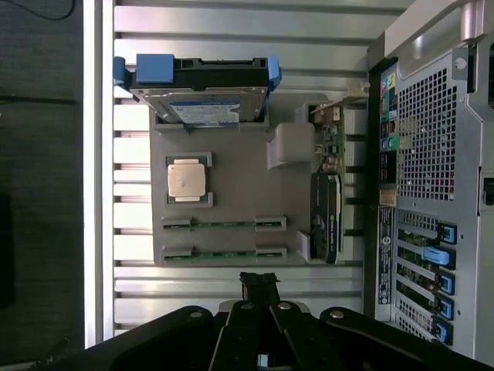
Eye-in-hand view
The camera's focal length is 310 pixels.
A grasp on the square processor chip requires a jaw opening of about 4.5 cm.
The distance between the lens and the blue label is 28.7 cm.
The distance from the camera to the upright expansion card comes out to 30.2 cm.
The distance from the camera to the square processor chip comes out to 35.4 cm.
